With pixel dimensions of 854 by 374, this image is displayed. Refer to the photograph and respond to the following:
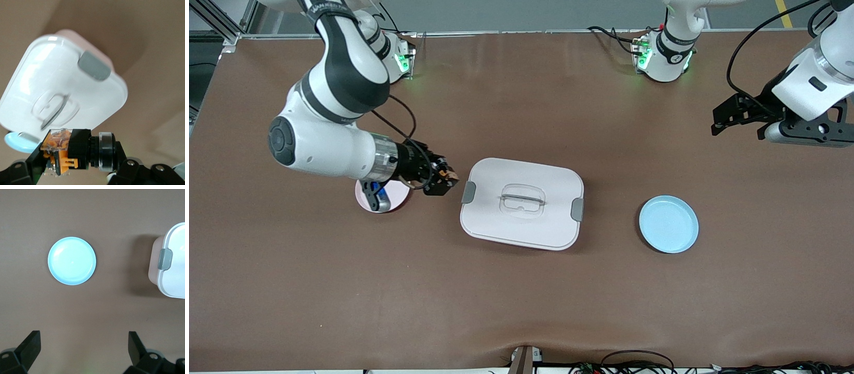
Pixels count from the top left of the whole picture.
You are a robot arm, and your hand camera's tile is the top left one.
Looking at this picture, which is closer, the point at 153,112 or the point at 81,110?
the point at 81,110

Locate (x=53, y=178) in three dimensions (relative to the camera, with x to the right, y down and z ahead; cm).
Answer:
(-28.0, 61.0, 103.9)

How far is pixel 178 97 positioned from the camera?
20.29 inches

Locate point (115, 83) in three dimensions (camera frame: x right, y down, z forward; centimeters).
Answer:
(4.8, -1.8, 31.3)

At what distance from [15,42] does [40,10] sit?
4.84 inches

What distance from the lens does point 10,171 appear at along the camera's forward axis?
10.5 centimetres

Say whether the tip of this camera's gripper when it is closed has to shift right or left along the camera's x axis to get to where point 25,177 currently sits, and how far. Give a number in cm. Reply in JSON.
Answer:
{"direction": "left", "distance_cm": 2.7}

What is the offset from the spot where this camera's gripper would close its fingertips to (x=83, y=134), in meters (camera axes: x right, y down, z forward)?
(0.006, -0.021, -0.022)

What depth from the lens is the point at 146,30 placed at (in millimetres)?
383

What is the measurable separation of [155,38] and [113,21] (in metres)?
0.120

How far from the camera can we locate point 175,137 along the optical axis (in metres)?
0.661

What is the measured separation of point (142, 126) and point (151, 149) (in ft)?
0.639

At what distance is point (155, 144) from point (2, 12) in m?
0.770

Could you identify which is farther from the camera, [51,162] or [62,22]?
[62,22]

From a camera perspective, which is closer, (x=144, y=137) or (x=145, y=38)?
(x=145, y=38)

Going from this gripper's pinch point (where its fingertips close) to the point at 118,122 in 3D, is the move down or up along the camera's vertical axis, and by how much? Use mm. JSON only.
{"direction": "down", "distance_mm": 64}

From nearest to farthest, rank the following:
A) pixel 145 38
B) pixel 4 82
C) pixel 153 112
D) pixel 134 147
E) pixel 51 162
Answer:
1. pixel 51 162
2. pixel 145 38
3. pixel 4 82
4. pixel 153 112
5. pixel 134 147

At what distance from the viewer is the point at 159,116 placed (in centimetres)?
58.3

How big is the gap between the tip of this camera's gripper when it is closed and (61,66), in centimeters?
17.7

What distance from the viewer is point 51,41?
0.265 m

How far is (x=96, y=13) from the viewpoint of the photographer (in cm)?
36.4

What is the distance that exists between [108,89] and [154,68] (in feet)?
0.688

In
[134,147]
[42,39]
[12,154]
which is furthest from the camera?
[12,154]

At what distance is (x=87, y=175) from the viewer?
97.5 cm

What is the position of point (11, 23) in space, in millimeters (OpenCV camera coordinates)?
(-214, -183, 387)

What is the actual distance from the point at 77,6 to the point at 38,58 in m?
0.174

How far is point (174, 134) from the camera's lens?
64.7 centimetres
